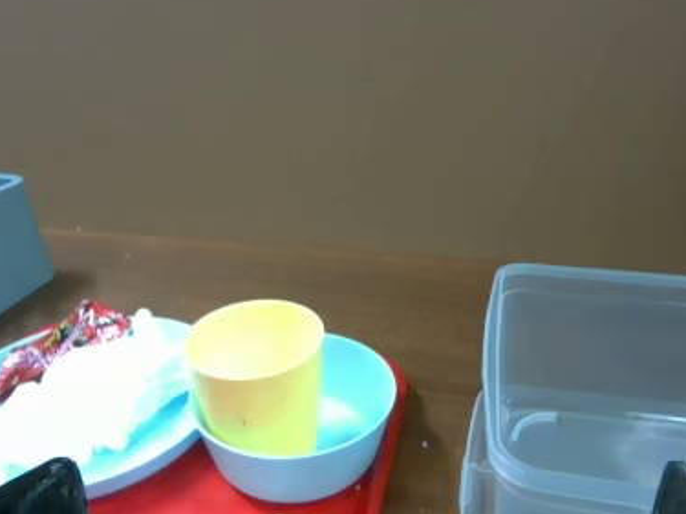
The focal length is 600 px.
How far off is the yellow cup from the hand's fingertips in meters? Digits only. 0.260
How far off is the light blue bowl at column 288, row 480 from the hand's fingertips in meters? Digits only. 0.232
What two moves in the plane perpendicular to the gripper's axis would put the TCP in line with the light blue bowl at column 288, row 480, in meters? 0.044 to the left / 0.157 down
